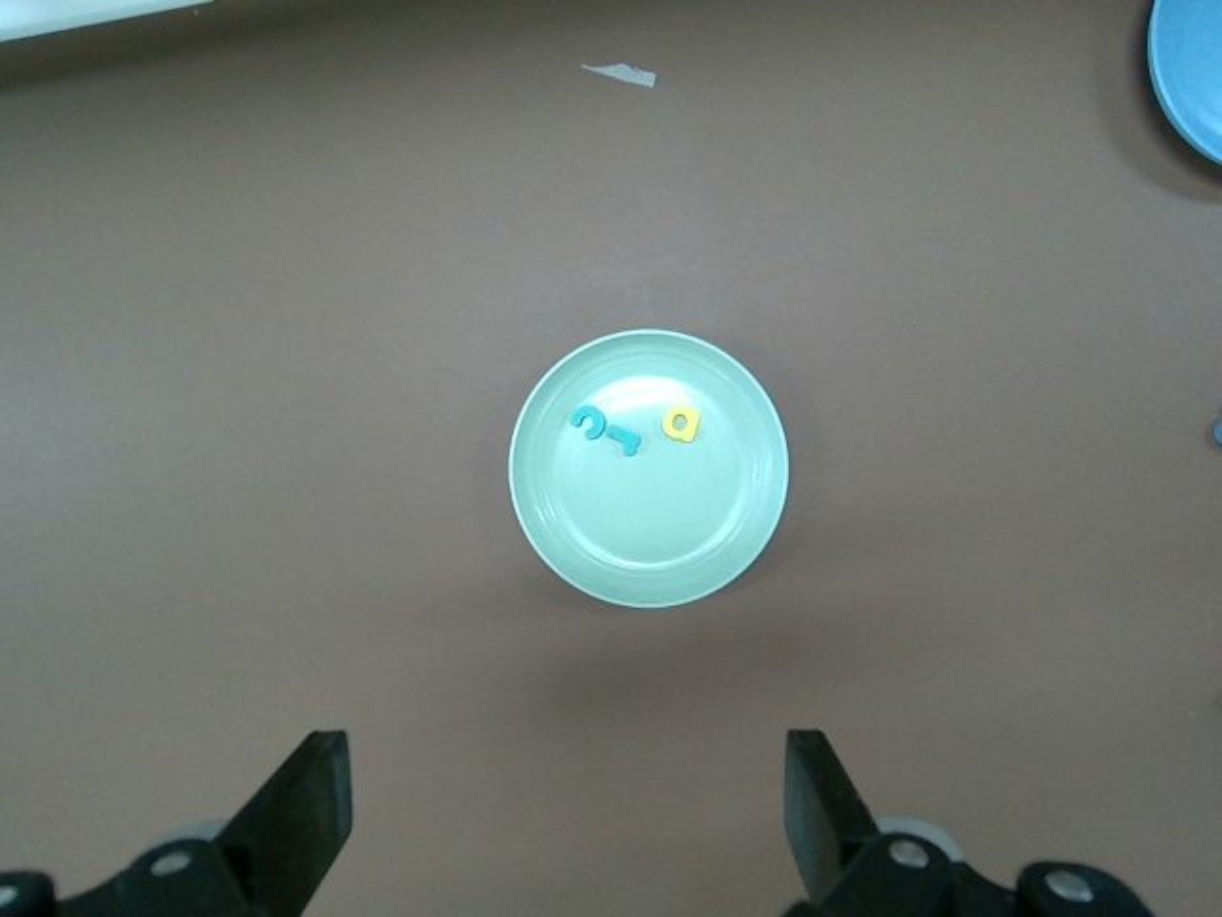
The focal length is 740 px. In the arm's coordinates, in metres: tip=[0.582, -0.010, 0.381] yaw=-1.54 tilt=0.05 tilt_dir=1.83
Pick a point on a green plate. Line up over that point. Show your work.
Green plate: pixel (646, 497)
Where the gripper would land: (628, 500)
Gap right in the image ≈ 0.013 m
Gap up in the image ≈ 0.002 m
Image right, in the arm's axes = (cos(yaw), sin(yaw)) = (cos(-1.54), sin(-1.54)) = (0.031, -1.000)
Image up, in the arm's axes = (-sin(yaw), cos(yaw)) = (1.000, 0.031)
Move = gap right * image right + gap up * image up = 0.013 * (0.031, -1.000) + 0.002 * (1.000, 0.031) = (0.002, -0.013) m
Goal = tip + move = (0.582, -0.010) + (0.002, -0.013) = (0.584, -0.023) m
Distance to move = sqrt(0.002^2 + (-0.013)^2) = 0.013 m
Lined up already (within 0.02 m)? 0.013 < 0.02, so yes
